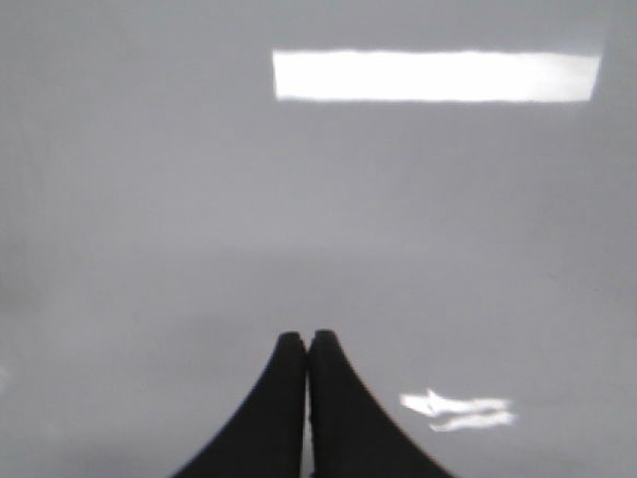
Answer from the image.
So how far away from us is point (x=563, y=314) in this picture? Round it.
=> 18 cm
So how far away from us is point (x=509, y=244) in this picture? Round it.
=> 18 cm
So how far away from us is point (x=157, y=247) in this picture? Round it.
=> 20 cm
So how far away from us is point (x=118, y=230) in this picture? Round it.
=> 20 cm
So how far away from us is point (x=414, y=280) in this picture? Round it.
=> 19 cm
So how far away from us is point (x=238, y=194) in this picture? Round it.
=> 20 cm
